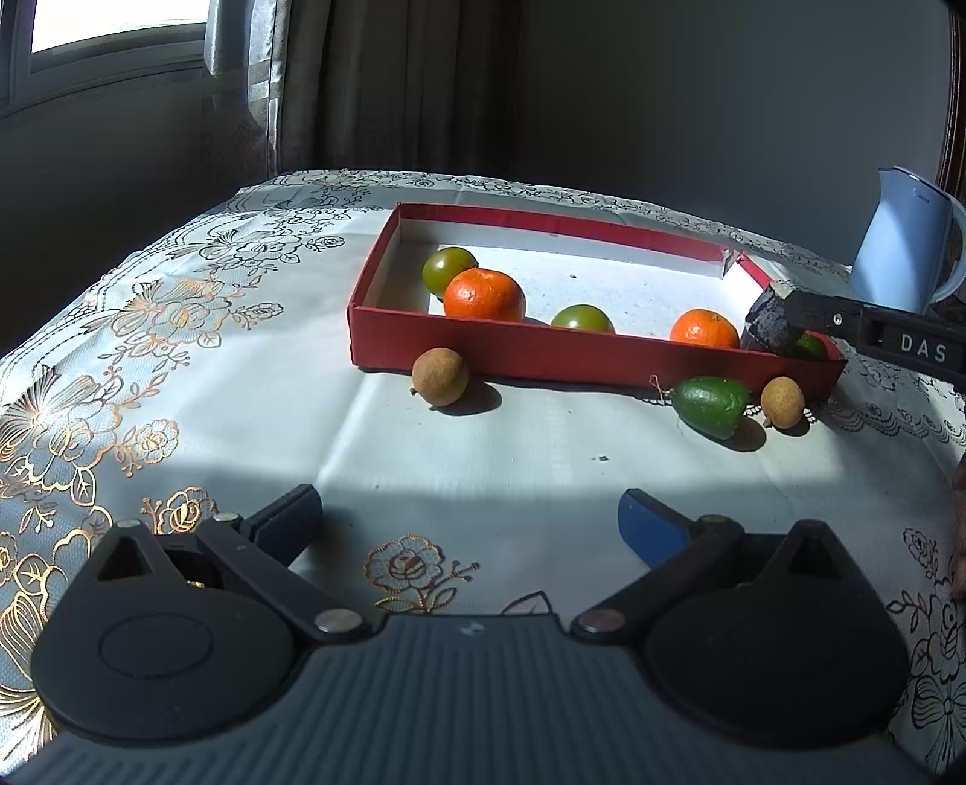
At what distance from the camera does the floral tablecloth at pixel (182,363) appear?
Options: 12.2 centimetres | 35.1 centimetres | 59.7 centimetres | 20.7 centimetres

20.7 centimetres

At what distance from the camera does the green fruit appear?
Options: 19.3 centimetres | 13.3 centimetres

19.3 centimetres

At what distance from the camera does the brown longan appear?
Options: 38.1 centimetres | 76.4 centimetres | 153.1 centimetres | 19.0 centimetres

19.0 centimetres

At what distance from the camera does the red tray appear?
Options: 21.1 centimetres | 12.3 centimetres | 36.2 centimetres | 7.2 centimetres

21.1 centimetres

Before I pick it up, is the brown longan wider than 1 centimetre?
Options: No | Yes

Yes

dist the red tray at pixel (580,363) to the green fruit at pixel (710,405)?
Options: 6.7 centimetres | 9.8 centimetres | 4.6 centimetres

6.7 centimetres

